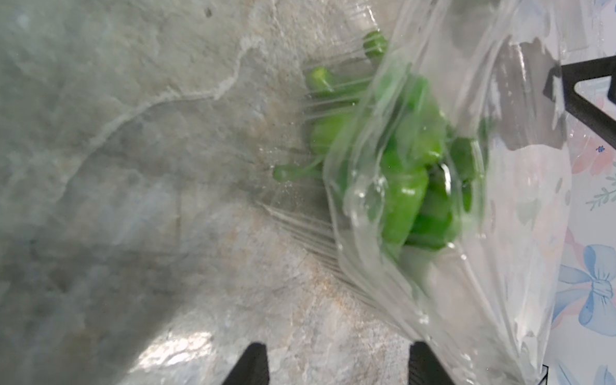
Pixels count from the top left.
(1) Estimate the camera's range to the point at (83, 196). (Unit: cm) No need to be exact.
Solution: 9
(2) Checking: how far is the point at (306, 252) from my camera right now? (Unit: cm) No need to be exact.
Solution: 14
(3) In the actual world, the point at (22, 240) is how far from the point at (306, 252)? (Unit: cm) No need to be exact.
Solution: 9
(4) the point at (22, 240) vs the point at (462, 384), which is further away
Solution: point at (462, 384)
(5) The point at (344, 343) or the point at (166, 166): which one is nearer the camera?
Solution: point at (166, 166)
